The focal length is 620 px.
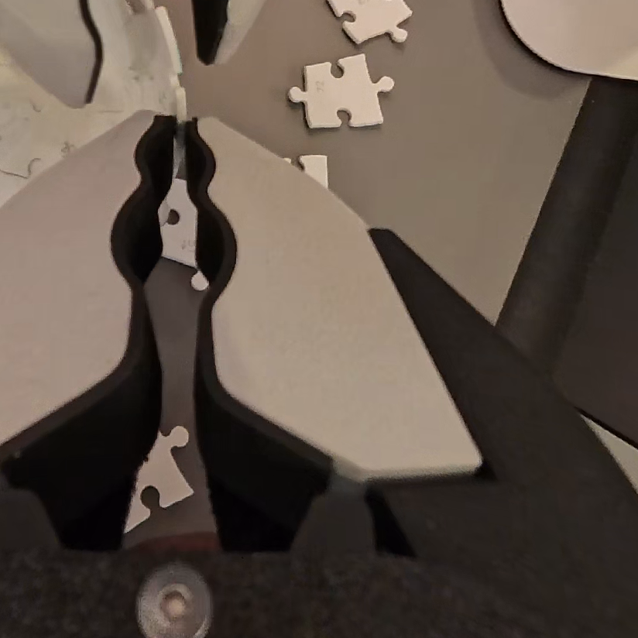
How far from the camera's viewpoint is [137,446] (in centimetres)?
8.1

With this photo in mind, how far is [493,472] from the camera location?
0.074 m

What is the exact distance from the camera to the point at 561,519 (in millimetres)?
72

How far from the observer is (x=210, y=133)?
11.0 centimetres

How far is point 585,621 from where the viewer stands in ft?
0.215

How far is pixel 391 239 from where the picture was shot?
0.098 metres
